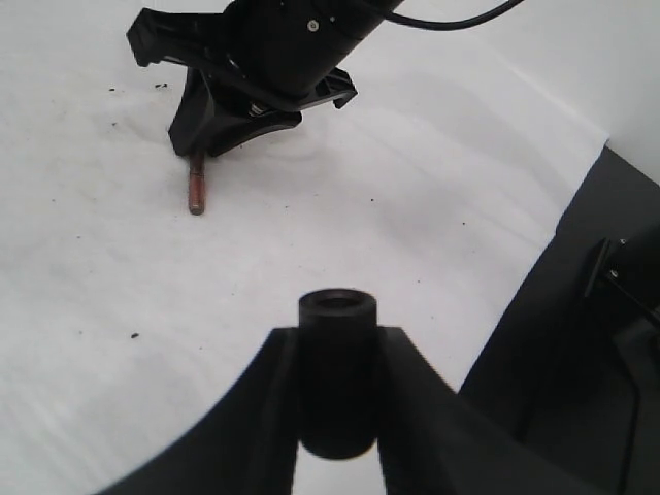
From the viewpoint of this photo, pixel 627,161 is 73.4 centimetres away.
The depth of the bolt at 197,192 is 31.2 centimetres.
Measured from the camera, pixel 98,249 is 26.3 centimetres away.
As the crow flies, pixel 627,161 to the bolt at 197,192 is 66.2 centimetres.
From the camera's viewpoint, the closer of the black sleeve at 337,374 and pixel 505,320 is the black sleeve at 337,374.
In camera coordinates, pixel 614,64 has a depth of 69.5 centimetres.
